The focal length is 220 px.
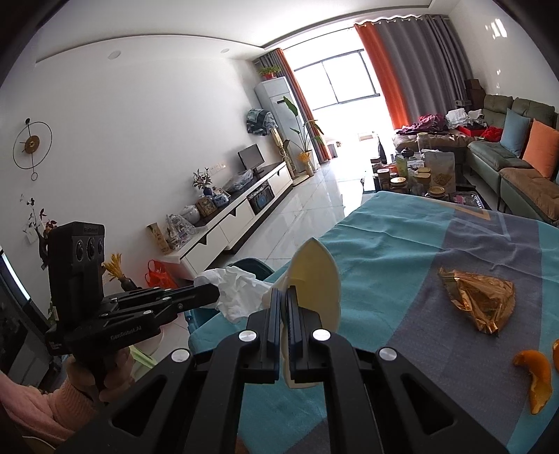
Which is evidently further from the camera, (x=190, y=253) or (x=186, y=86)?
(x=186, y=86)

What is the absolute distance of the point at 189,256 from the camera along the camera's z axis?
5.262ft

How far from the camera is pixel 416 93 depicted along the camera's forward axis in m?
2.228

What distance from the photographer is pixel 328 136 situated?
370.2 cm

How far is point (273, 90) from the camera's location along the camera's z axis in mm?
2783

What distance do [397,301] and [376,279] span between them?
4.3 cm

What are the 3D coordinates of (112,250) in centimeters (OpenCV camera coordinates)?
(-134.7, 7.2, 131.8)

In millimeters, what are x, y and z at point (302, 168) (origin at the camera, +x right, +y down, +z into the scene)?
(334, -1183, 3299)

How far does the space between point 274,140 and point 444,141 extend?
2371mm

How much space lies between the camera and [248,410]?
6.12 inches

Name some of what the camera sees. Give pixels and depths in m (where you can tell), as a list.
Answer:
- gold foil wrapper (479, 300)
- squashed paper cup (314, 276): 0.123 m
- teal tablecloth (402, 251): 0.251 m

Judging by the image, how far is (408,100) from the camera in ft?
7.776

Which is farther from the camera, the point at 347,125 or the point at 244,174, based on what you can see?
the point at 347,125

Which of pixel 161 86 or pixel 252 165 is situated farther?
pixel 252 165

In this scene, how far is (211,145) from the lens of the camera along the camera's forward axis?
223.5 centimetres

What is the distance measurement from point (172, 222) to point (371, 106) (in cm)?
375.8

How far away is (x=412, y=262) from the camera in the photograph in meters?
0.229

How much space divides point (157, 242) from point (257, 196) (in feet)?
3.849
